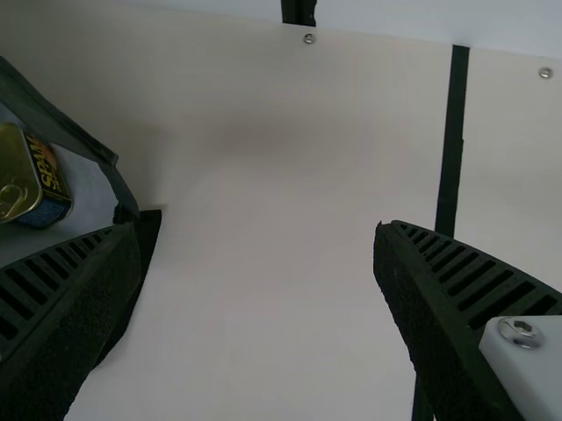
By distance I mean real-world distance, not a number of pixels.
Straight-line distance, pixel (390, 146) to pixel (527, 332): 31.4 centimeters.
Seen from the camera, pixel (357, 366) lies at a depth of 30.0 centimeters.
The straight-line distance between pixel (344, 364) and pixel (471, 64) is 34.0 centimeters.
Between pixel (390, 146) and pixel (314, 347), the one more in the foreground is pixel (314, 347).
